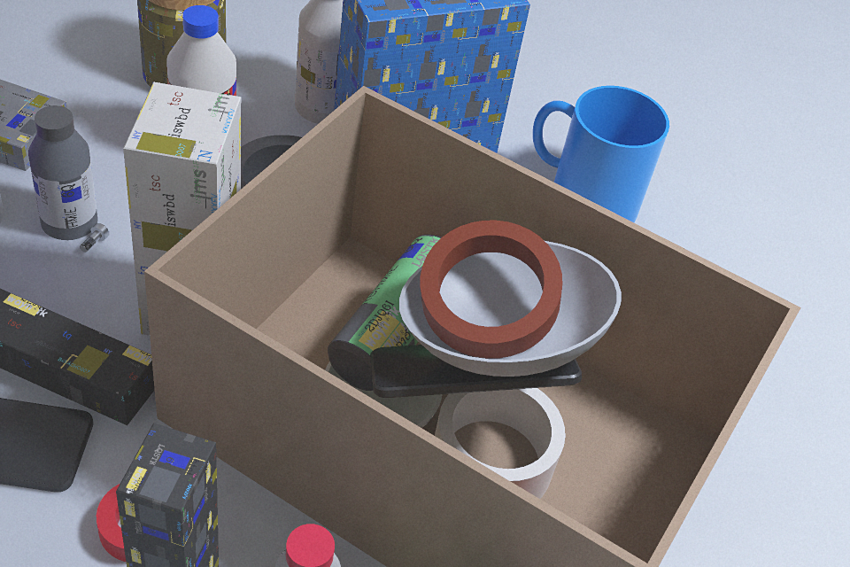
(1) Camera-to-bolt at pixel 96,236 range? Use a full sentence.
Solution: The bolt at pixel 96,236 appears at a camera distance of 994 millimeters.
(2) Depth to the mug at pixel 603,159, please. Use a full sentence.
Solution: The camera is separated from the mug at pixel 603,159 by 1022 millimeters.
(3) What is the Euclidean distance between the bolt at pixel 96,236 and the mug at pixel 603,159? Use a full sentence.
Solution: Taking depth into account, the bolt at pixel 96,236 and the mug at pixel 603,159 are 452 millimeters apart.
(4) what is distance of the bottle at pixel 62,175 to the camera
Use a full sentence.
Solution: The camera sees the bottle at pixel 62,175 at a depth of 945 millimeters.
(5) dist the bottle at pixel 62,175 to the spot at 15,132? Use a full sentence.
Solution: The distance of the bottle at pixel 62,175 from the spot at 15,132 is about 130 millimeters.
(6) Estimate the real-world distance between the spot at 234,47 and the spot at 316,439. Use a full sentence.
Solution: The spot at 234,47 and the spot at 316,439 sit about 579 millimeters from each other.
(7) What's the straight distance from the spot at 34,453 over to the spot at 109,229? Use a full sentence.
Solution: The spot at 34,453 and the spot at 109,229 are 243 millimeters apart.
